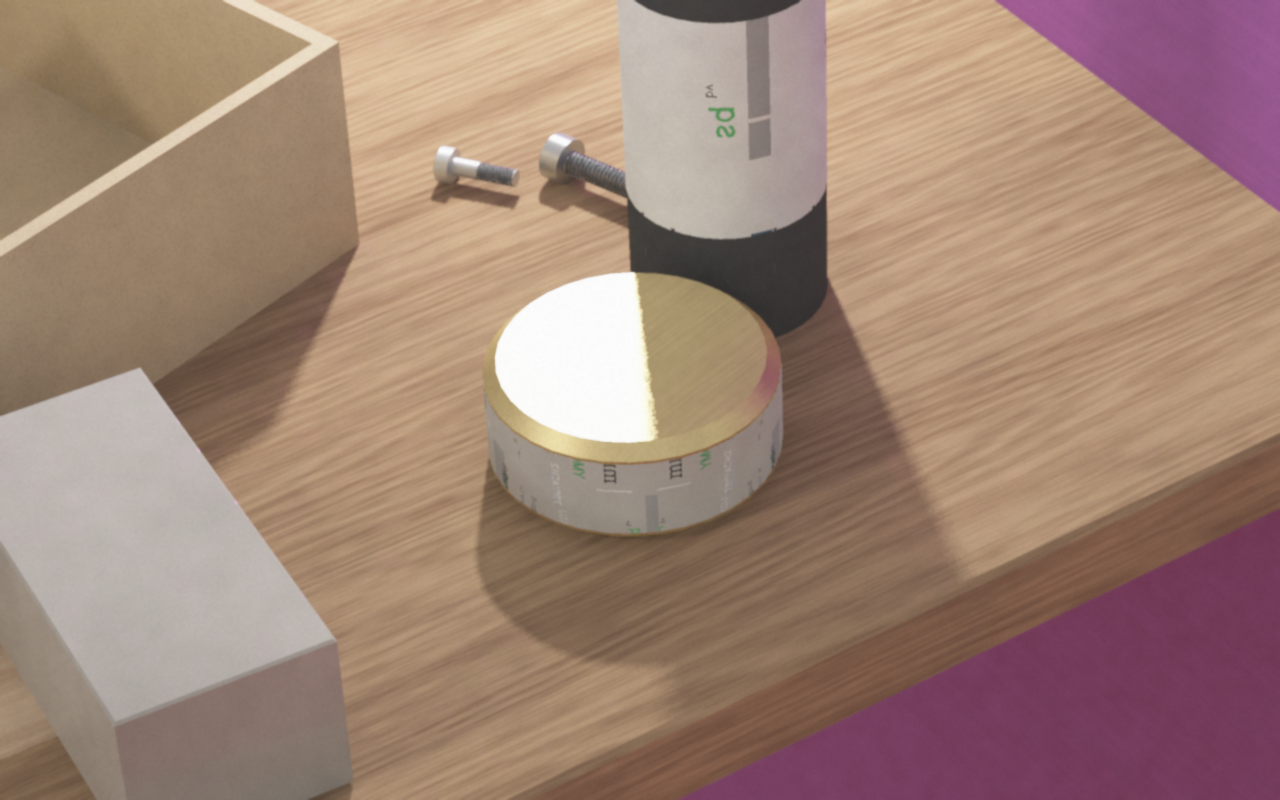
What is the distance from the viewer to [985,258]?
1171 millimetres

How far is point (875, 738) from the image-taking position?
5.174 ft

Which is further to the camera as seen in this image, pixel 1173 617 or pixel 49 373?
pixel 1173 617

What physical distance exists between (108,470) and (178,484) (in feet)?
0.068

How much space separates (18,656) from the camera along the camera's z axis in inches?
40.69

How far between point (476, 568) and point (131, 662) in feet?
0.433

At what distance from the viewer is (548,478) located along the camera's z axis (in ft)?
3.500

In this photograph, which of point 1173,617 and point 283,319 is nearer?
point 283,319

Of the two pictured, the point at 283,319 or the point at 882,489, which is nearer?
the point at 882,489

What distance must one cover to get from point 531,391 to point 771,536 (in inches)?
3.10

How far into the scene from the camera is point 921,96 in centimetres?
124.0

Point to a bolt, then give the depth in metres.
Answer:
(470, 169), 1.204 metres

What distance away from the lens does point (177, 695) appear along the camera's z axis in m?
0.958

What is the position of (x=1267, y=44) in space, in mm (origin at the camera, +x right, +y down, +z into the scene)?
(190, -107, 1156)

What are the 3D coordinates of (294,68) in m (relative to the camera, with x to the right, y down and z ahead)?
(-0.102, -0.098, 1.131)

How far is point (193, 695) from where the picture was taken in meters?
0.959

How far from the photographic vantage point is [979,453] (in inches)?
43.28

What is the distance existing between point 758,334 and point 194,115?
22.0 cm
